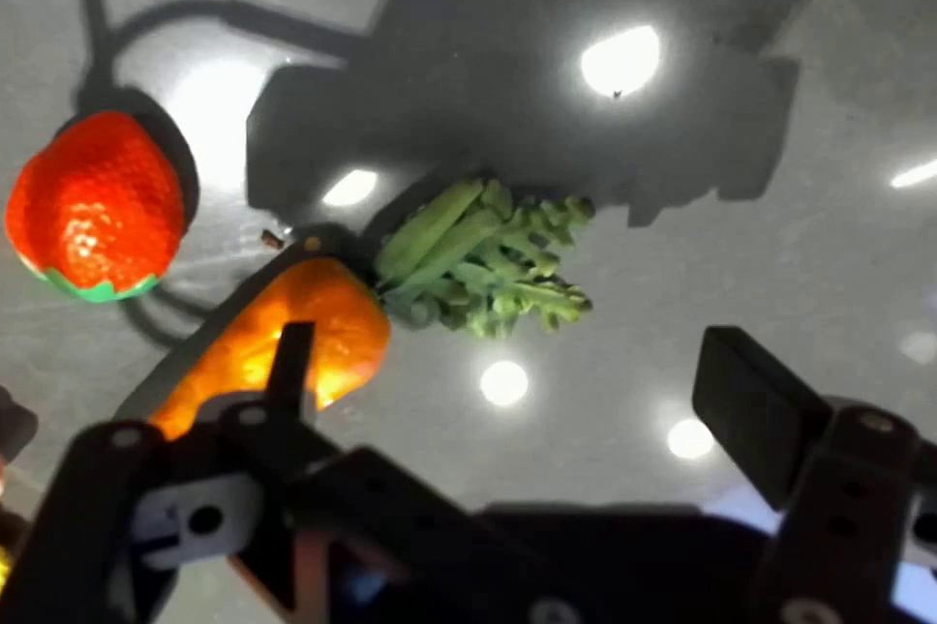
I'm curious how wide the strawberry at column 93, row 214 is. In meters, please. 0.045 meters
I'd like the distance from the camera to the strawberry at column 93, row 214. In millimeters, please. 178 millimeters
